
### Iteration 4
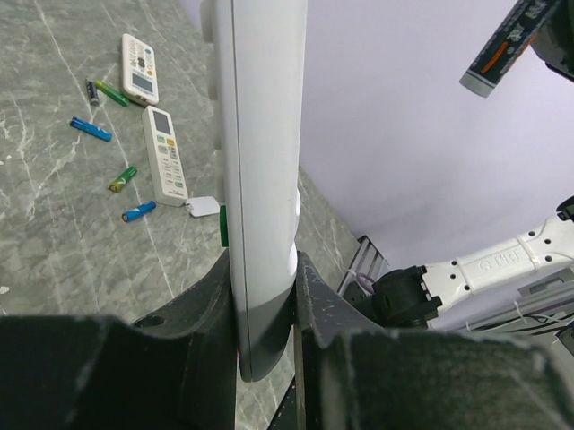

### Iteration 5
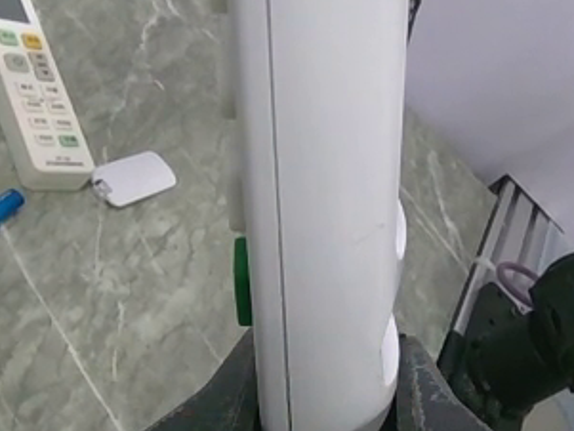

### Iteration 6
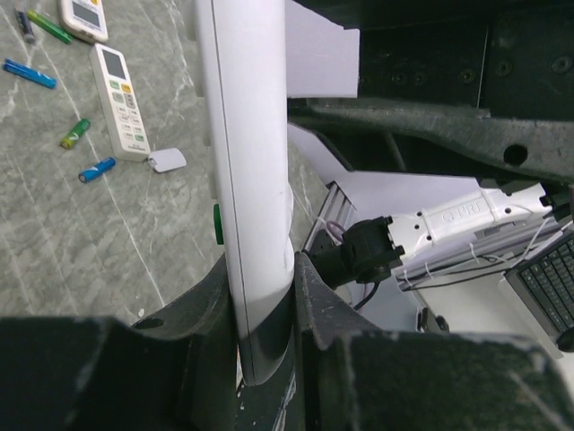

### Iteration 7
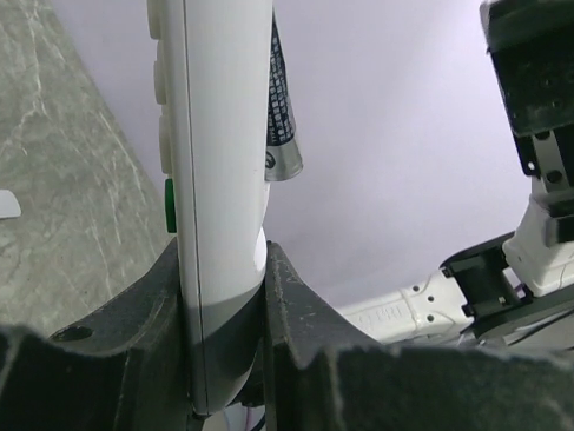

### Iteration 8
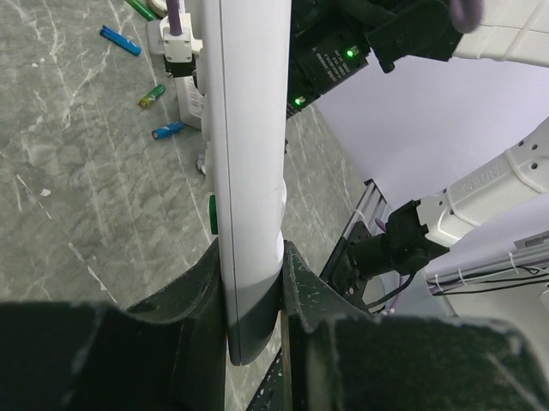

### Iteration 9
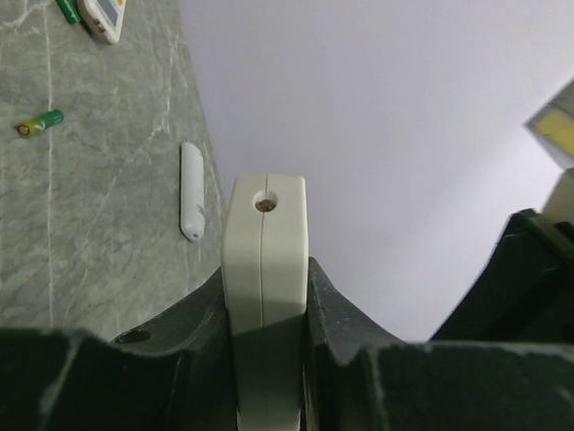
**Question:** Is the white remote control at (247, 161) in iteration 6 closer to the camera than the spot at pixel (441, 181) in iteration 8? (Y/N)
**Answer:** Y

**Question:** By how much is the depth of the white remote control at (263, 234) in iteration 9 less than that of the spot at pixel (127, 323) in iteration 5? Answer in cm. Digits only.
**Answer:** 31.7

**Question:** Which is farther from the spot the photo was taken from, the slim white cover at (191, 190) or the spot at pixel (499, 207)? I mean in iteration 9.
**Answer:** spot at pixel (499, 207)

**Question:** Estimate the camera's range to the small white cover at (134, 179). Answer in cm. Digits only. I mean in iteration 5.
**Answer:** 45.9

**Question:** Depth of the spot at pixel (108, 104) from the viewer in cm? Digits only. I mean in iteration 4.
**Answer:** 44.8

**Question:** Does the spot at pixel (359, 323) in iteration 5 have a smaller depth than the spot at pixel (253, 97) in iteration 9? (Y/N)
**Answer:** Y

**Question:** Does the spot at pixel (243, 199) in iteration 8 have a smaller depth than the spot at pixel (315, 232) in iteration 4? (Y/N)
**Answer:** Y

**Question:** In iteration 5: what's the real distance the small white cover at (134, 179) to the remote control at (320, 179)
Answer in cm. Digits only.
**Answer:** 39.2

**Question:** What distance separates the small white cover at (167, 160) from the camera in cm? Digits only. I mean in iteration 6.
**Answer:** 43.7

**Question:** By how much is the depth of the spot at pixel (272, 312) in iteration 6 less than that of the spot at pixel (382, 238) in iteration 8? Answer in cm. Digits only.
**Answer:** 42.7

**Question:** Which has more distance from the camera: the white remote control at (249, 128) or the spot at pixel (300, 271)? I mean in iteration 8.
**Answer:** spot at pixel (300, 271)

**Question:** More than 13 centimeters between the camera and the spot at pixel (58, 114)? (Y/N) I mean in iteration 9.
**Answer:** Y

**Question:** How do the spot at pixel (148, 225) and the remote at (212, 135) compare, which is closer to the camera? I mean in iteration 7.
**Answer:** remote at (212, 135)

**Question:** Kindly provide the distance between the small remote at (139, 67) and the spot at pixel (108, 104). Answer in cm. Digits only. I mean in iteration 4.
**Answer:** 8.7

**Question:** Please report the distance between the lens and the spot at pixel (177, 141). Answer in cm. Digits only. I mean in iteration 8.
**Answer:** 38.0

